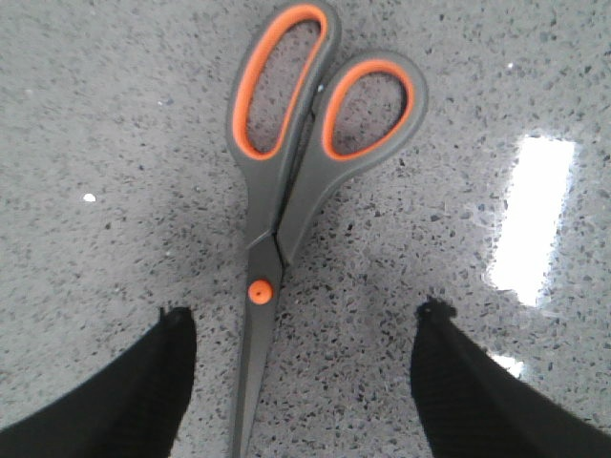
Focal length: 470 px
farther object (the surface at x=237, y=309 | the surface at x=542, y=372) = The surface at x=237, y=309.
measured depth of the surface at x=284, y=248 = 0.20 m.
farther item, the surface at x=236, y=90 vs the surface at x=19, y=107 = The surface at x=19, y=107.
